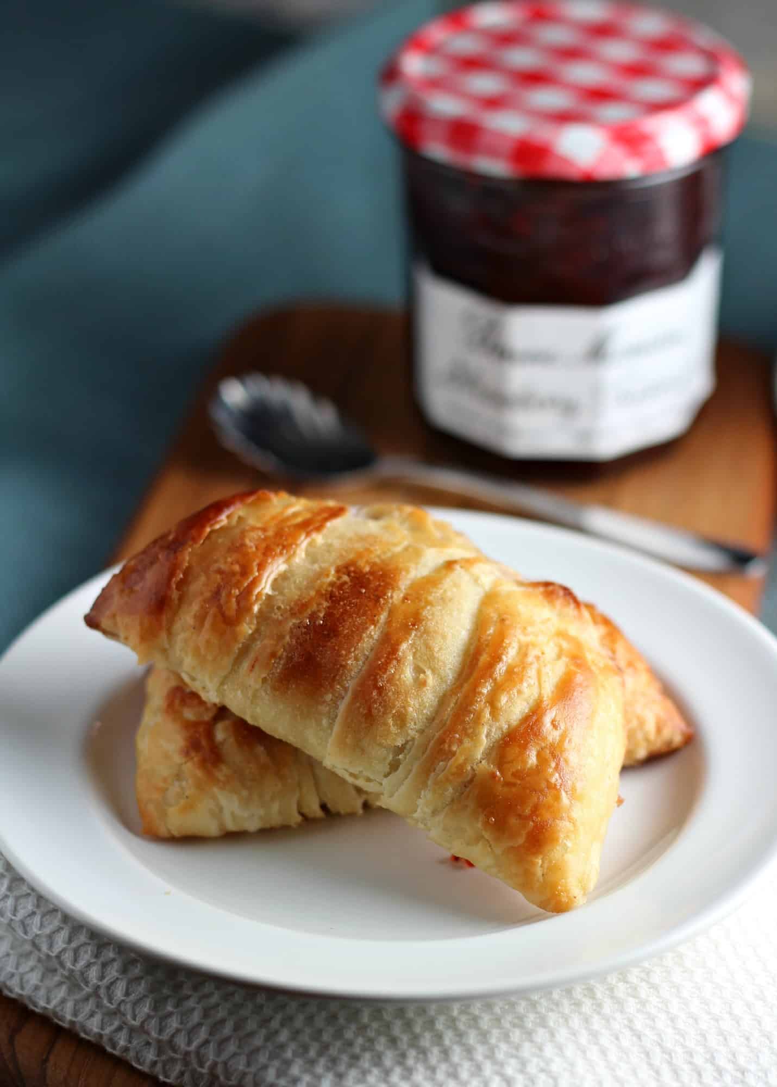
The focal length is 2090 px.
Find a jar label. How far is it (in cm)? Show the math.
Pixel: (566, 366)
Opposite edges: (416, 373), (712, 360)
Size in pixels = sqrt((712 - 416)^2 + (373 - 360)^2) = 296 px
Physical size: about 7.1 cm
Depth = focal length * physical size / size in pixels = 2090 * 7.1 / 296 = 50.1 cm
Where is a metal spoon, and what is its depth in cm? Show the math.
Pixel: (349, 452)
Opposite edges: (210, 404), (762, 569)
Size in pixels = sqrt((762 - 210)^2 + (569 - 404)^2) = 576 px
Physical size: about 14.3 cm
Depth = focal length * physical size / size in pixels = 2090 * 14.3 / 576 = 51.9 cm
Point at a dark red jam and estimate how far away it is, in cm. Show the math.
Pixel: (563, 230)
Opposite edges: (411, 230), (717, 230)
Size in pixels = 717 - 411 = 306 px
Physical size: about 7.1 cm
Depth = focal length * physical size / size in pixels = 2090 * 7.1 / 306 = 48.5 cm
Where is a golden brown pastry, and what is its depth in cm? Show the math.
Pixel: (395, 674)
Opposite edges: (161, 539), (613, 795)
Size in pixels = sqrt((613 - 161)^2 + (795 - 539)^2) = 519 px
Physical size: about 9.2 cm
Depth = focal length * physical size / size in pixels = 2090 * 9.2 / 519 = 37.0 cm
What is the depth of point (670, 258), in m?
0.489
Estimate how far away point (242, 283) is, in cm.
62.6
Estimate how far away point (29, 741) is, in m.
0.393
